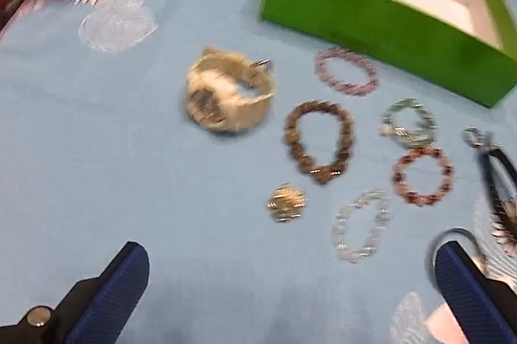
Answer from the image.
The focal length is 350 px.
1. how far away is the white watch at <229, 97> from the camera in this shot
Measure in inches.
Roughly 8.8in.
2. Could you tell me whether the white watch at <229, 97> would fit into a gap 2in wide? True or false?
False.
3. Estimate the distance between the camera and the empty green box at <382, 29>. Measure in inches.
Roughly 11.7in.
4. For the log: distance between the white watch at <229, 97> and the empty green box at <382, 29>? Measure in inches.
Roughly 6.4in.
